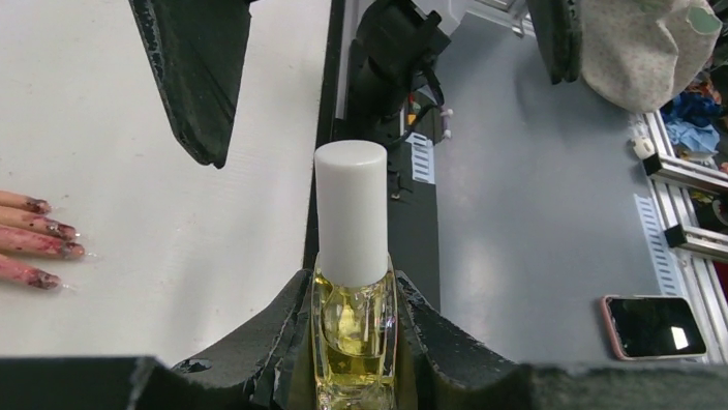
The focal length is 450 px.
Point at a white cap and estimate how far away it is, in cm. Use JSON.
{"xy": [350, 159], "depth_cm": 10.1}
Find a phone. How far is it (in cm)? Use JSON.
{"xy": [651, 324], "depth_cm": 55.8}
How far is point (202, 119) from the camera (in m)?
0.115
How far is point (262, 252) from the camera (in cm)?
42.7
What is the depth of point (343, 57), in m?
0.579
